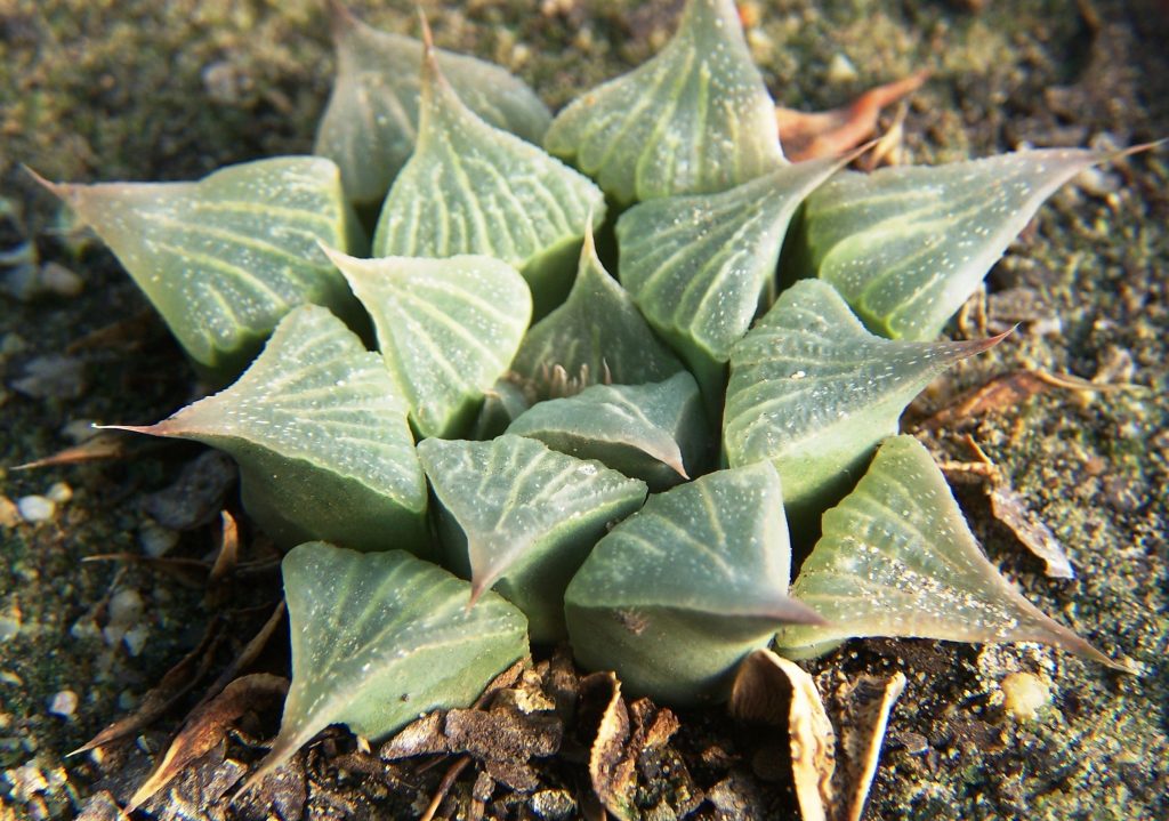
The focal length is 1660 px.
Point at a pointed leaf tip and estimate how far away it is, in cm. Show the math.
Pixel: (912, 568)
Edges: (823, 528), (1122, 666)
Span in pixels = √((1122 − 823)² + (666 − 528)²) = 329 px
Real span ≈ 2.1 cm
Distance = focal length × real span / span in pixels = 1660 × 2.1 / 329 = 10.6 cm
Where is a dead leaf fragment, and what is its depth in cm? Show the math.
Pixel: (209, 729)
Edges: (127, 806), (269, 674)
Span in pixels = √((269 − 127)² + (806 − 674)²) = 194 px
Real span ≈ 1.3 cm
Distance = focal length × real span / span in pixels = 1660 × 1.3 / 194 = 11.1 cm
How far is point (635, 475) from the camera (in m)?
0.11
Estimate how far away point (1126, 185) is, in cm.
14.7
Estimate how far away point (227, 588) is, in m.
0.13
